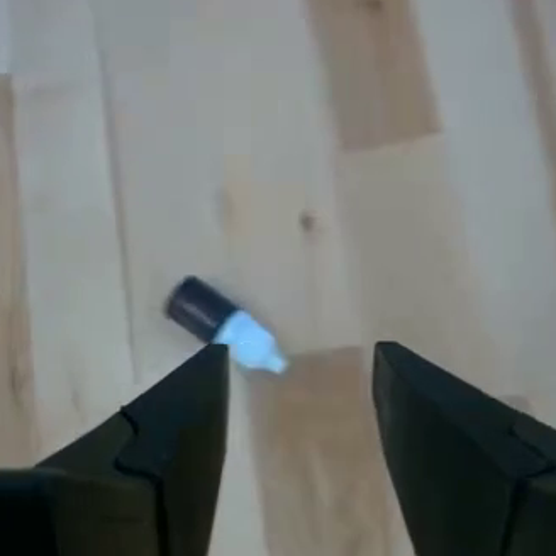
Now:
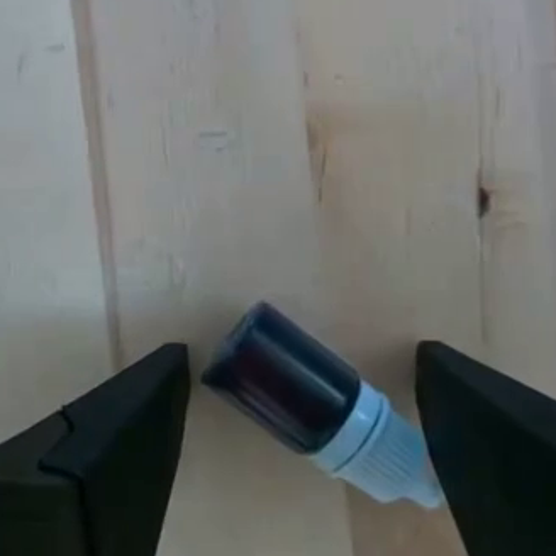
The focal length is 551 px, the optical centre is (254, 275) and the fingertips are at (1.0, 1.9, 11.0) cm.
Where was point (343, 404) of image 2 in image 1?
[218, 315]
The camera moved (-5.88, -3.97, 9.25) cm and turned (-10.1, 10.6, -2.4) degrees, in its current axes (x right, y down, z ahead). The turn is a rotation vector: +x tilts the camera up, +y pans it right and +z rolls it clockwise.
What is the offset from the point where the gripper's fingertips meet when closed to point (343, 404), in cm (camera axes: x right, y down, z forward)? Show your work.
Same point in image 1: (218, 315)
Lens distortion: small
With the camera's turn undone = (218, 315) rotated by (10.1, -10.6, 2.4) degrees = (113, 213)
Disparity in x = 113 − 343 = -230 px
Pixels from centre = 113 − 254 = -141 px
Depth = (focal length × move right − pixels from centre × move ahead) ÷ disparity = (551 × (-5.88) − (-141) × 9.25) ÷ (-230) = (-3239.88 − (-1304.25)) ÷ (-230) = -1935.63 ÷ (-230) = 8.4 cm
Right of the camera = (x − centre x) × depth ÷ focal length = (343 − 254) × 8.4 ÷ 551 = 1.4 cm
Down from the camera = (y − centre y) × depth ÷ focal length = (404 − 275) × 8.4 ÷ 551 = 2.0 cm
Offset = (right, down, depth) − fingertips = (1.4, 2.0, 8.4) − (1.0, 1.9, 11.0) = (0.4, 0.1, -2.6) cm
Is that point where the fingertips would close? yes
